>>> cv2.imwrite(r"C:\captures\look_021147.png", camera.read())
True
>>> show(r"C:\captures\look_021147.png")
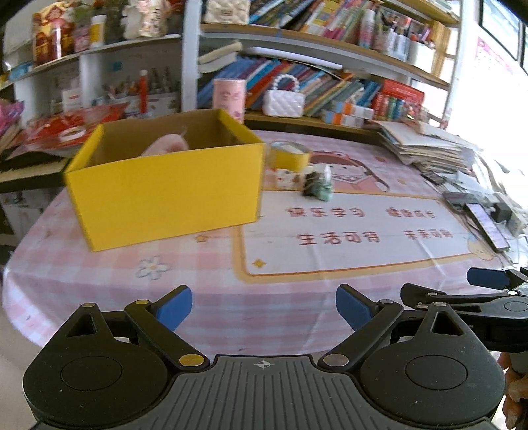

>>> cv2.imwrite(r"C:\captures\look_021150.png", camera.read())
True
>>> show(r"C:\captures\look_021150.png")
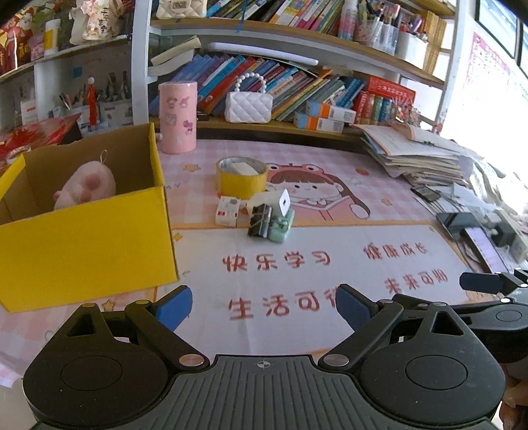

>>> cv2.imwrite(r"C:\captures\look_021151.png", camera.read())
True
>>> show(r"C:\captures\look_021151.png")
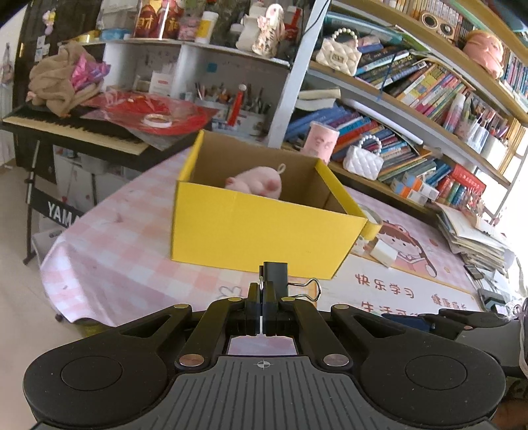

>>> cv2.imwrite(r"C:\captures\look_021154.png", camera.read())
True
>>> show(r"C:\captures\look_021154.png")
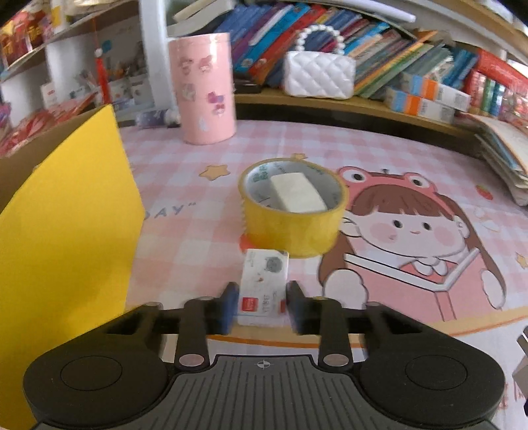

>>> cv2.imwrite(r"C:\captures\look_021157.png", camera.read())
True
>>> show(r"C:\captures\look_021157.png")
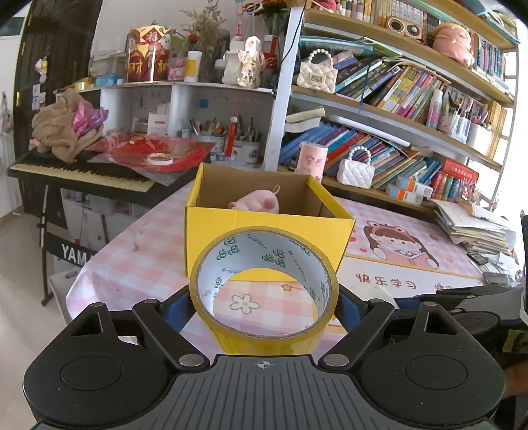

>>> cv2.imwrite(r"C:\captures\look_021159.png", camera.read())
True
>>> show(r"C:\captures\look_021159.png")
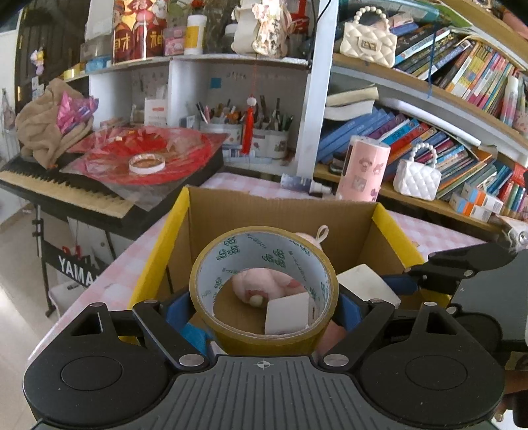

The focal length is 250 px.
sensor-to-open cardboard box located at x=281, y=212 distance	11.1 inches
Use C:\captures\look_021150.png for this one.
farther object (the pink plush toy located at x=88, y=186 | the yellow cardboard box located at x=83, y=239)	The pink plush toy
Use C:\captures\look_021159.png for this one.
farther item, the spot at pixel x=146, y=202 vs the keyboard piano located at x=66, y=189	The keyboard piano located at x=66, y=189
